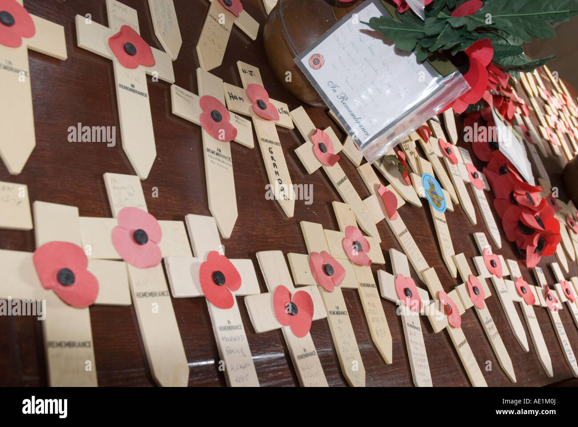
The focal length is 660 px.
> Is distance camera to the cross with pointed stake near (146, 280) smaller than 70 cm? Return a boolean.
true
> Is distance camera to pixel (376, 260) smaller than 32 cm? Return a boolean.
false
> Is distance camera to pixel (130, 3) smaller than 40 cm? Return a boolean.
false
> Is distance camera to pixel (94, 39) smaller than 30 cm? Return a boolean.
false
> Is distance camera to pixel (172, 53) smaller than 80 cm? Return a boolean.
true
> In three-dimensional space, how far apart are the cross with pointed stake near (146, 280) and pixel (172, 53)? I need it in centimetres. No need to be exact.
21 cm
